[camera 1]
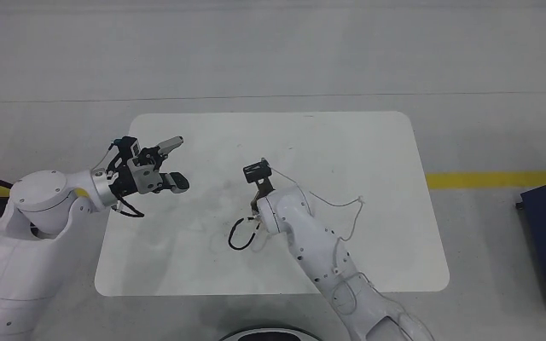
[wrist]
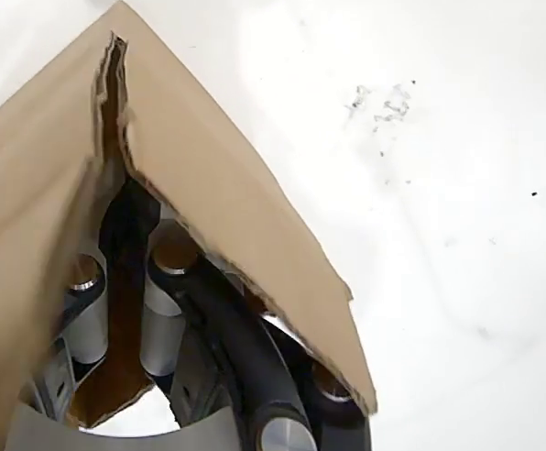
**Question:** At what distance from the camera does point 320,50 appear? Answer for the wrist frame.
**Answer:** Approx. 0.167 m.

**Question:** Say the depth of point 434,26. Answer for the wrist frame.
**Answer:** Approx. 0.174 m.

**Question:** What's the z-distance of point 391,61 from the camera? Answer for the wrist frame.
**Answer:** Approx. 0.177 m.

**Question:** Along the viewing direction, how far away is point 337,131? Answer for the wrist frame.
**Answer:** Approx. 0.187 m.

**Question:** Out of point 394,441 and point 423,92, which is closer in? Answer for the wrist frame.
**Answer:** Point 423,92.

